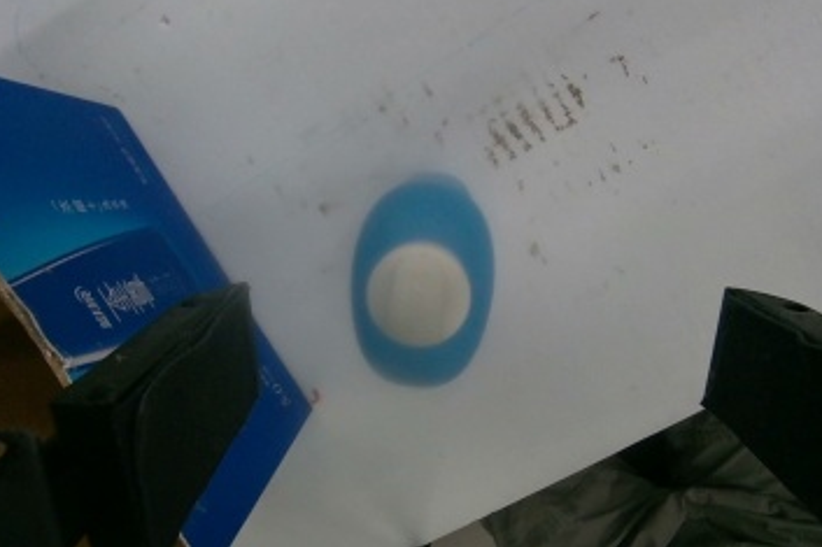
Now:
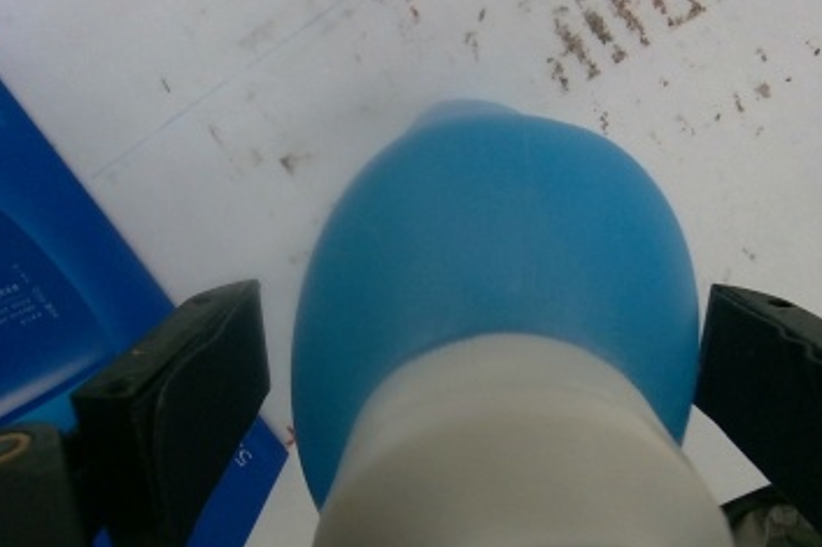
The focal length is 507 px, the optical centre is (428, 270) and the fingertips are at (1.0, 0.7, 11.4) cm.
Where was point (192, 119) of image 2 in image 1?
[264, 181]
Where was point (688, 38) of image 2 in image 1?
[567, 137]
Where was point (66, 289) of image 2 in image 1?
[188, 279]
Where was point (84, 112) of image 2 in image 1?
[198, 176]
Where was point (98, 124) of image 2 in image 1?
[206, 183]
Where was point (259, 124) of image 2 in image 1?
[307, 184]
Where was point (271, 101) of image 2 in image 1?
[315, 171]
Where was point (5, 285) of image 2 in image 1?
[165, 272]
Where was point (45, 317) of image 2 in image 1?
[182, 293]
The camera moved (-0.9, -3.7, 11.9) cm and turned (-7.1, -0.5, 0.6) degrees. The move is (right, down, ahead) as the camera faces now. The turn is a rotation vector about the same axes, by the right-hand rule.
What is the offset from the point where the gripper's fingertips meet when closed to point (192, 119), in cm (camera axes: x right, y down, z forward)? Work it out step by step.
Match in image 1: (264, 181)
Lens distortion: small
With the camera's turn undone = (264, 181) rotated by (7.1, 0.5, -0.6) degrees = (263, 117)
Parallax in x = 263 - 192 = 71 px
Pixels from centre = 263 - 428 = -165 px
Depth = (focal length * move right - pixels from centre * move ahead) / parallax = (507 * (-0.9) - (-165) * 11.9) / 71 = (-456.3 - (-1963.5)) / 71 = 1507.2 / 71 = 21.2 cm
Right of the camera = (x - centre x) * depth / focal length = (192 - 428) * 21.2 / 507 = -9.9 cm
Down from the camera = (y - centre y) * depth / focal length = (119 - 270) * 21.2 / 507 = -6.3 cm
From the fingertips = (right, down, depth) - fingertips = (-9.9, -6.3, 21.2) - (1.0, 0.7, 11.4) = (-10.9, -7.0, 9.8) cm
Is that point where the fingertips would close? no
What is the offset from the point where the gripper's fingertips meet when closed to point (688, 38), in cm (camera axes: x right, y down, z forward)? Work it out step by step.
Match in image 1: (567, 137)
Lens distortion: small
With the camera's turn undone = (567, 137) rotated by (7.1, 0.5, -0.6) degrees = (576, 65)
Parallax in x = 576 - 688 = -112 px
Pixels from centre = 576 - 428 = 148 px
Depth = (focal length * move right - pixels from centre * move ahead) / parallax = (507 * (-0.9) - 148 * 11.9) / (-112) = (-456.3 - 1761.2) / (-112) = -2217.5 / (-112) = 19.8 cm
Right of the camera = (x - centre x) * depth / focal length = (688 - 428) * 19.8 / 507 = 10.2 cm
Down from the camera = (y - centre y) * depth / focal length = (38 - 270) * 19.8 / 507 = -9.1 cm
From the fingertips = (right, down, depth) - fingertips = (10.2, -9.1, 19.8) - (1.0, 0.7, 11.4) = (9.2, -9.8, 8.4) cm
Is that point where the fingertips would close? no
